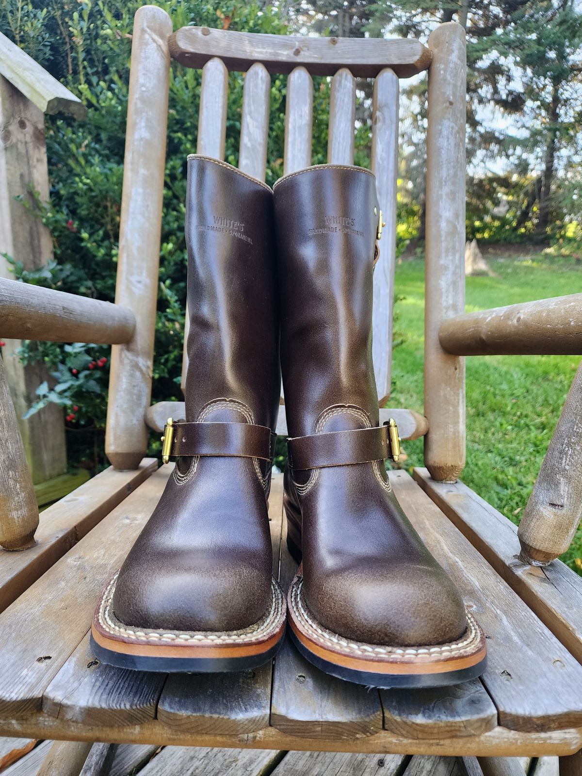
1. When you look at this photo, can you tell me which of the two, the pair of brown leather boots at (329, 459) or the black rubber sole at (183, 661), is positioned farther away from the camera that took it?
pair of brown leather boots
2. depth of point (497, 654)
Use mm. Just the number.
378
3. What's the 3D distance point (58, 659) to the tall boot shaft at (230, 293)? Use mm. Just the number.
291
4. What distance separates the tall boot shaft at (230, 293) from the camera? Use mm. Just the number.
486
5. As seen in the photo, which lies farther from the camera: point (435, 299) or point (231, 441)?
point (435, 299)
